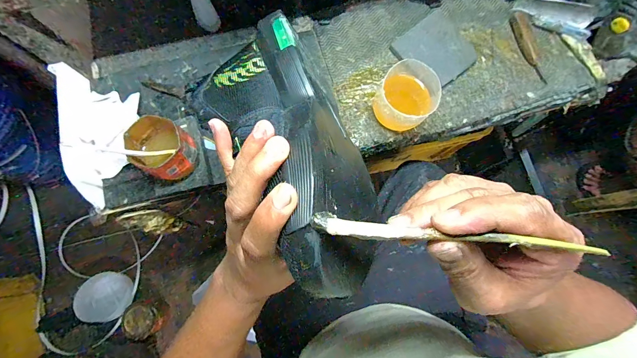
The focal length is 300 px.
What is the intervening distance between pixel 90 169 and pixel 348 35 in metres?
0.493

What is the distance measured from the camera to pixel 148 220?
1.807 ft

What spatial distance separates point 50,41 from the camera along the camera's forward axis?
0.450 meters

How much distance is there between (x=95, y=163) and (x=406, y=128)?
0.508 m

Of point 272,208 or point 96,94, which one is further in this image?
point 96,94

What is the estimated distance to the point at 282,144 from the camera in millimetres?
181

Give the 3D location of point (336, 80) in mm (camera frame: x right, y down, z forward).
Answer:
(33, -177, 535)

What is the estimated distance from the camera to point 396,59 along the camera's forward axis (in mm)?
535

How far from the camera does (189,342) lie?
0.933 feet

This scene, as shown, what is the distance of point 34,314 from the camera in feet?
3.178

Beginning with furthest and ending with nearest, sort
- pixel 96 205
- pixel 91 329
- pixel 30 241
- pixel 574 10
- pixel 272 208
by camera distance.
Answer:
pixel 30 241, pixel 91 329, pixel 574 10, pixel 96 205, pixel 272 208

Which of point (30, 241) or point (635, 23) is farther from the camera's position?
point (30, 241)

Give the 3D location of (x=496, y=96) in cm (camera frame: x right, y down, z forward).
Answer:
(31.7, -14.6, 53.3)

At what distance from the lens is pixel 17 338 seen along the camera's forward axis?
90.5 centimetres

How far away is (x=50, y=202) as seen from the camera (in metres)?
1.054

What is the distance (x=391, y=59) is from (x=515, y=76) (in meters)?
0.226

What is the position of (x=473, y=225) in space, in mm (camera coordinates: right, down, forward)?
(73, 22, 142)

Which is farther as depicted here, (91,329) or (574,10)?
(91,329)

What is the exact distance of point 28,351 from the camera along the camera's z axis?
3.011 feet

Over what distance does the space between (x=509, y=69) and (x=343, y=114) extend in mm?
314

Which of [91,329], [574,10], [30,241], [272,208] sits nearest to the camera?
[272,208]

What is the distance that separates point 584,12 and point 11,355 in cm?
163.3

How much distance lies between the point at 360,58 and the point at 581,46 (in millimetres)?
407
